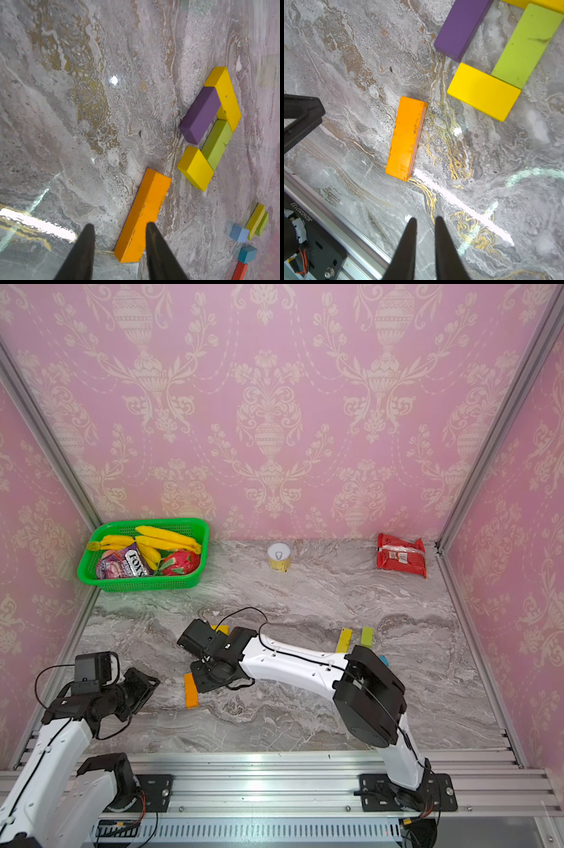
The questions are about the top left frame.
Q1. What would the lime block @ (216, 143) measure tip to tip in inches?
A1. 2.3 inches.

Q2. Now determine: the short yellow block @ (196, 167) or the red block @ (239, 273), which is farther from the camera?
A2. The red block.

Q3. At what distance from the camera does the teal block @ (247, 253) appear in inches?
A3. 16.7 inches.

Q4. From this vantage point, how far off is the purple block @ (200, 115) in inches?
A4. 7.4 inches.

